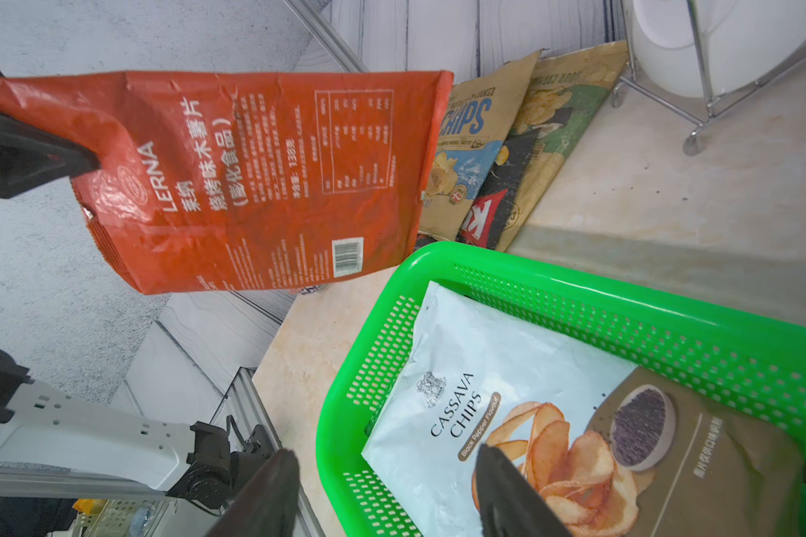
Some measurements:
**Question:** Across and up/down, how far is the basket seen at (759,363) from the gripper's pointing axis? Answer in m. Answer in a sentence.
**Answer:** The gripper should go 0.189 m to the right and 0.023 m down.

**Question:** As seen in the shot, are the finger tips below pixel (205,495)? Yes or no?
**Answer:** No.

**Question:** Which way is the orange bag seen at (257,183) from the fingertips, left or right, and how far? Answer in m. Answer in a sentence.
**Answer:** Seen from the wrist camera, the orange bag seen at (257,183) is offset from the fingertips by 0.087 m to the left.

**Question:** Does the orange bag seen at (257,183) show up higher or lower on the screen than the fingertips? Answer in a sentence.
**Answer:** In the picture, the orange bag seen at (257,183) appears higher than the fingertips.

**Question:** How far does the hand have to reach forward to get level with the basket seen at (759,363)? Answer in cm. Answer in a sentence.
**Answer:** Moving straight along its axis, the tool tip reaches the level of the basket seen at (759,363) after 6.5 cm.

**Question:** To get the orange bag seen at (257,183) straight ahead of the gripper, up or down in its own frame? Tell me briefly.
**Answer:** You'd move up.

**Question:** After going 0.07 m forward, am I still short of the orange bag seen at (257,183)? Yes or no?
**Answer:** yes

